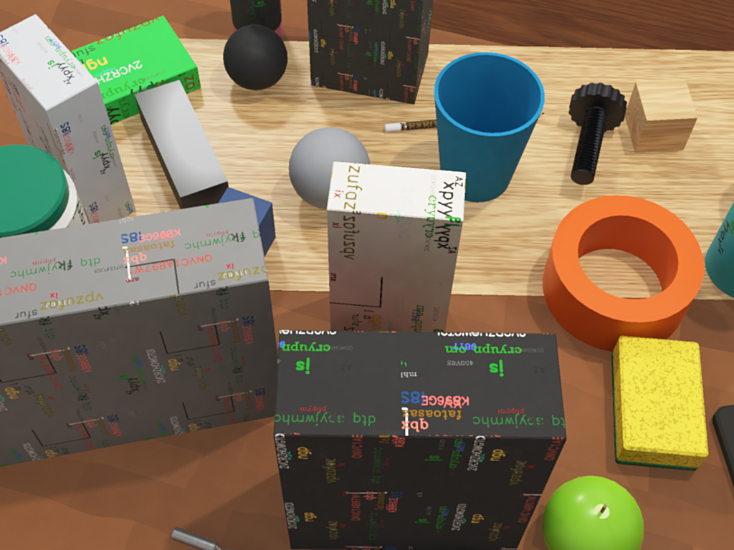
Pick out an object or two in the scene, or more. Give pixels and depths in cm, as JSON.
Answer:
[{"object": "box", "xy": [415, 437], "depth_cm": 55.3}]

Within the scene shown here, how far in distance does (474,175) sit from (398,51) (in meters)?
0.13

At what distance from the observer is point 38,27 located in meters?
0.76

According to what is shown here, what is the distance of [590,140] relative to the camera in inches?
34.39

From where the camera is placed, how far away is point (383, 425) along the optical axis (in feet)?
1.82

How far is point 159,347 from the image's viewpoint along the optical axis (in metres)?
0.65

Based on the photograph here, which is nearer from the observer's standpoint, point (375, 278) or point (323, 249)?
point (375, 278)

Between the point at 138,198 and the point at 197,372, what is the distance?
23.9 centimetres

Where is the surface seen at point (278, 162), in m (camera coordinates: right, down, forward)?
(-0.076, -0.097, 0.896)

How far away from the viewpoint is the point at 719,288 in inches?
32.61

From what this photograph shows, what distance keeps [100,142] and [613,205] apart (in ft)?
1.30

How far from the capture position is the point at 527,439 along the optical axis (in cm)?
55.4

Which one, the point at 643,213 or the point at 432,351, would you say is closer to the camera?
the point at 432,351

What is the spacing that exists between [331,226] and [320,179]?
148 millimetres

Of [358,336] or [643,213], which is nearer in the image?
[358,336]

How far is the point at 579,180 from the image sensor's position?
0.86 metres

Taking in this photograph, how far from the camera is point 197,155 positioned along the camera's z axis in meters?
0.85

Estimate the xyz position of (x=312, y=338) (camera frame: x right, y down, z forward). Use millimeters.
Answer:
(-30, 35, 582)
